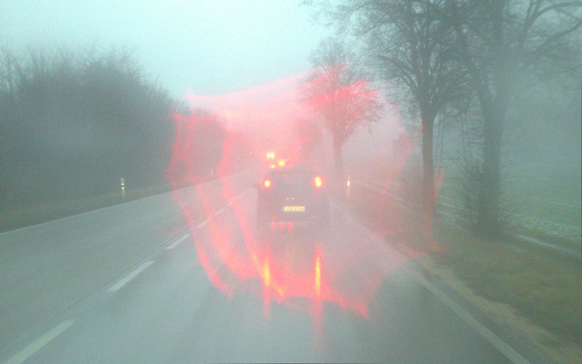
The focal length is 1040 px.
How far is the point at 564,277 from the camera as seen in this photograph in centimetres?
1418

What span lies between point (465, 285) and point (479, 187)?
1450 cm

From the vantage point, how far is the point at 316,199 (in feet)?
74.1

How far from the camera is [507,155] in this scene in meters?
27.7

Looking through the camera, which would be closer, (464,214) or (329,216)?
(329,216)

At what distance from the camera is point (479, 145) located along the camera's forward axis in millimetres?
27877

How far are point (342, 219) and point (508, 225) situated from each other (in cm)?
673

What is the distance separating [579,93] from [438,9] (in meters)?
5.14

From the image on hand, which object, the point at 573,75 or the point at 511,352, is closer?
the point at 511,352

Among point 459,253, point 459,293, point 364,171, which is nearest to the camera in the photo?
point 459,293

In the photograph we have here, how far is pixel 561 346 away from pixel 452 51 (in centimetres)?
1982

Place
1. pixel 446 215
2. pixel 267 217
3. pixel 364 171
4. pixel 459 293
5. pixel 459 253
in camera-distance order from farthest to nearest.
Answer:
pixel 364 171, pixel 446 215, pixel 267 217, pixel 459 253, pixel 459 293

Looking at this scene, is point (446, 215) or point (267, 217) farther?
point (446, 215)

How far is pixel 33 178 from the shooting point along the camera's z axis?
144ft

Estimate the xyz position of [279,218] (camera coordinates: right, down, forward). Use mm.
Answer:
(-211, 873, 22473)

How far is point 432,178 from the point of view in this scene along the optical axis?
38654 millimetres

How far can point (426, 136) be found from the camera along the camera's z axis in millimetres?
38458

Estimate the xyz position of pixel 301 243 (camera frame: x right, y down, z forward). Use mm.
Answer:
(268, 1401, 22464)

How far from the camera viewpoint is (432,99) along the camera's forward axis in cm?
3869

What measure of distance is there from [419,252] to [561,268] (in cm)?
269

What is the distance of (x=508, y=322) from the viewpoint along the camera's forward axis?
33.7ft

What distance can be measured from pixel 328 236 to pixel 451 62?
8.23 m

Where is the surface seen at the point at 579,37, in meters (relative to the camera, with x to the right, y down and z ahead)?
(7.05, -3.39, 25.20)
